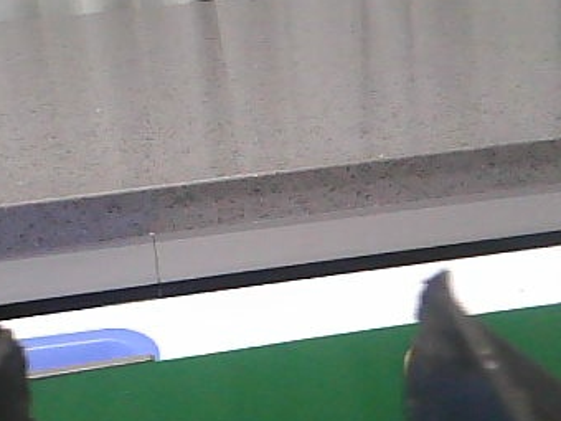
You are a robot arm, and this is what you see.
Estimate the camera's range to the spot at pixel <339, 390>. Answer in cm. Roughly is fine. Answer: I'd say 42 cm.
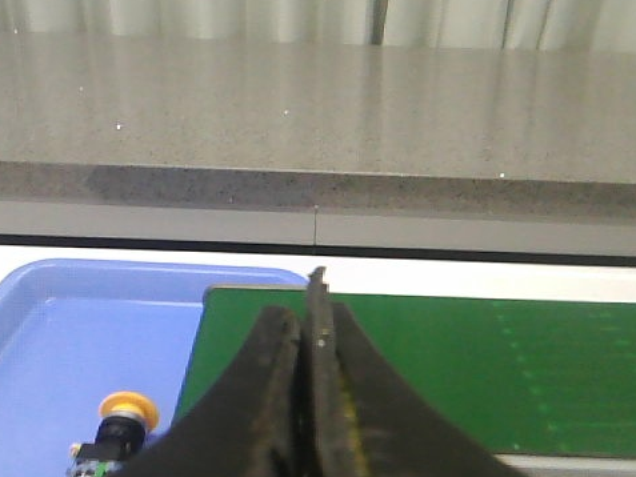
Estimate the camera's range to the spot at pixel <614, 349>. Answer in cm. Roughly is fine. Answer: I'd say 44 cm.
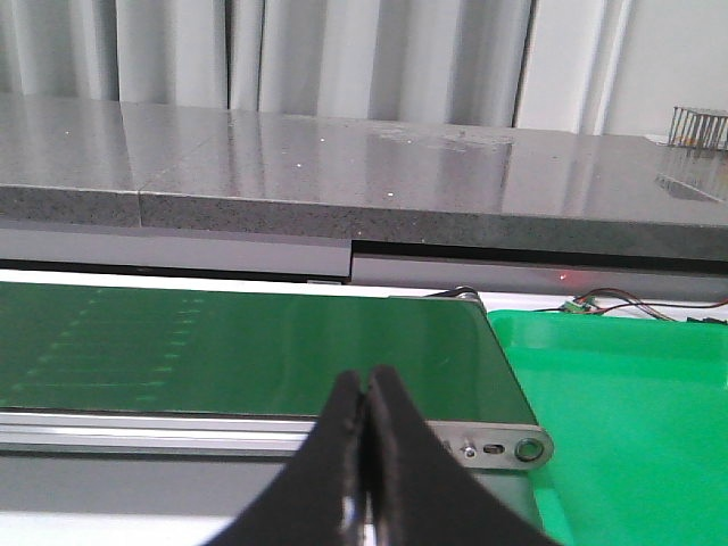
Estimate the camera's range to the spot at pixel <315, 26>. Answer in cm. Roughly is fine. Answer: I'd say 117 cm.
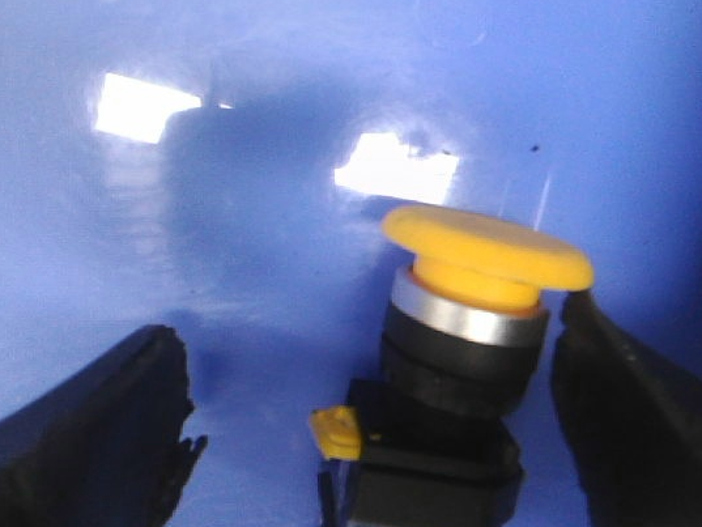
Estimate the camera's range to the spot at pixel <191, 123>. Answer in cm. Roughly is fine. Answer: I'd say 13 cm.
